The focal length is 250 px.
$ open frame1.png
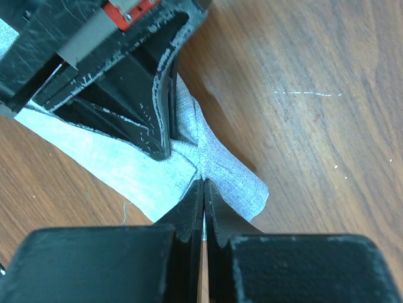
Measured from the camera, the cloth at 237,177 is 155 millimeters away.
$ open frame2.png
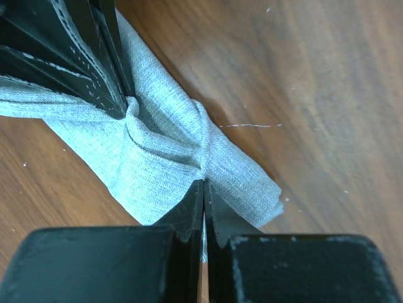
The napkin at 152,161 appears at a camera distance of 149 millimeters.
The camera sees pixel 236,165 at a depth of 150 millimeters.
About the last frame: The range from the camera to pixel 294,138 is 158 millimeters.
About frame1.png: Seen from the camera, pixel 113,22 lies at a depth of 74 millimeters.
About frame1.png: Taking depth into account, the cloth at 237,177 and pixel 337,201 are 94 millimeters apart.
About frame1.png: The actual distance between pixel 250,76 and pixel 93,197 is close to 168 millimeters.
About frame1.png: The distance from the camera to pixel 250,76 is 173 millimeters.
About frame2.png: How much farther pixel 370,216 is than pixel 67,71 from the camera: 40 millimeters.
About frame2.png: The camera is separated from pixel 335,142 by 153 millimeters.
